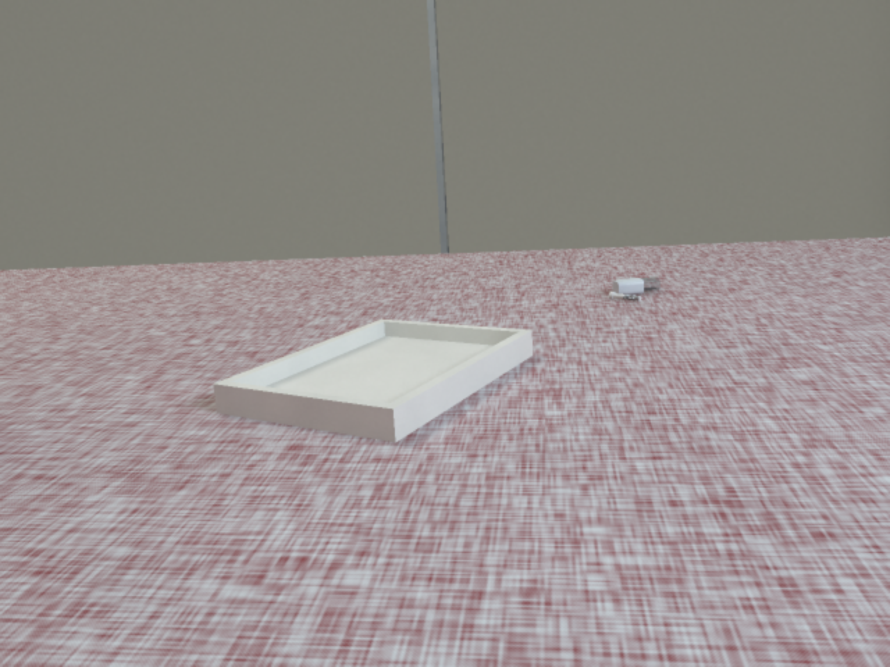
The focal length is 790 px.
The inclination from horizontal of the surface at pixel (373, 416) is 90°.
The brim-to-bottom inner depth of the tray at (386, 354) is 1.0 cm.
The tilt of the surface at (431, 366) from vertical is 90°.
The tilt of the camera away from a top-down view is 76°.
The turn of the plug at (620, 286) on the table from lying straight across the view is 10°.
